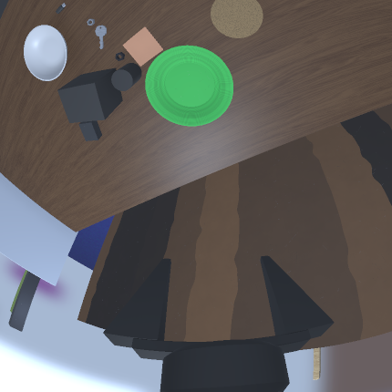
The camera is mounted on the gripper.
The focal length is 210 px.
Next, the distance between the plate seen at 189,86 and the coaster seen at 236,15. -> 163 millimeters.
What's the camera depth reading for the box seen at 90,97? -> 320 millimeters.
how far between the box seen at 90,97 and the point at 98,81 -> 31 millimeters.
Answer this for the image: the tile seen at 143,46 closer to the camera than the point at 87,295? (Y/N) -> Y.
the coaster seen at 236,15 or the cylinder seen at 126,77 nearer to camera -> The coaster.
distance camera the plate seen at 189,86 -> 372 millimeters.
